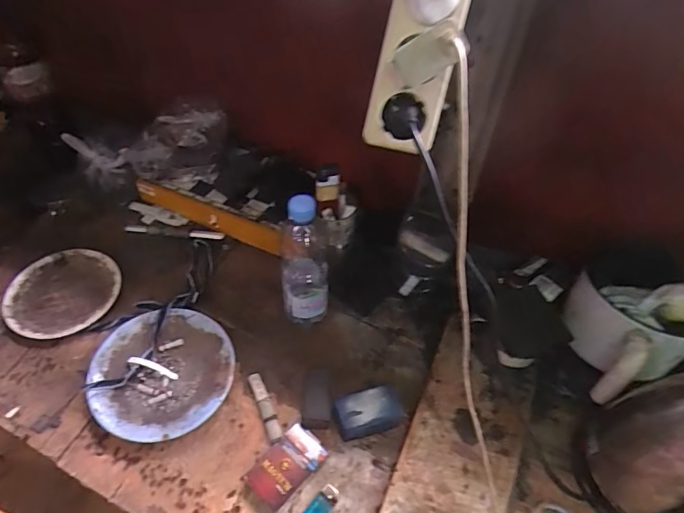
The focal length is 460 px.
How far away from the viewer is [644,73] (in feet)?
1.797

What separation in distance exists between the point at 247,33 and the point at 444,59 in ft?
0.770

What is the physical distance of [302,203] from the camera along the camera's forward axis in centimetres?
54.1

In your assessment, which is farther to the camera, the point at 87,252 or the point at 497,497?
the point at 87,252

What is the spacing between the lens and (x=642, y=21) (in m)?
0.505

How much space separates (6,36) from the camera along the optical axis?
0.704m

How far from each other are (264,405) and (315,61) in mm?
446

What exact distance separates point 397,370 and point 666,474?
30.2cm

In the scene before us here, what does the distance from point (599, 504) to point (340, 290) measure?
0.420 metres

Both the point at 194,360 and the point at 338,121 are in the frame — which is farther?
the point at 338,121

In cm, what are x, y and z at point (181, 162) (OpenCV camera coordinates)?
(-28.1, -16.4, 77.7)

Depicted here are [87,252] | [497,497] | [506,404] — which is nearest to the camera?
[497,497]

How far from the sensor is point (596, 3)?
483 mm

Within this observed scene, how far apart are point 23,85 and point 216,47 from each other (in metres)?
0.419

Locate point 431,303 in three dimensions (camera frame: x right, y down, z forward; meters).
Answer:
(0.133, 0.072, 0.708)

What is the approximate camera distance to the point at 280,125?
30.81 inches

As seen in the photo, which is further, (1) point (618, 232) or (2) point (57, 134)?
(2) point (57, 134)

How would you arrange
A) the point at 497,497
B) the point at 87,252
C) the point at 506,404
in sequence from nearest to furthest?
the point at 497,497 → the point at 506,404 → the point at 87,252

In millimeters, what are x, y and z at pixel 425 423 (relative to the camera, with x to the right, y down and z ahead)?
(105, 213, 597)

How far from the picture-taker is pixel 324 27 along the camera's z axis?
45.5 centimetres

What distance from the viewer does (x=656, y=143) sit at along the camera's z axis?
60.2cm

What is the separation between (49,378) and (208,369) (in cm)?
22.6

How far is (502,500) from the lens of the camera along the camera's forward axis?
1.800 ft
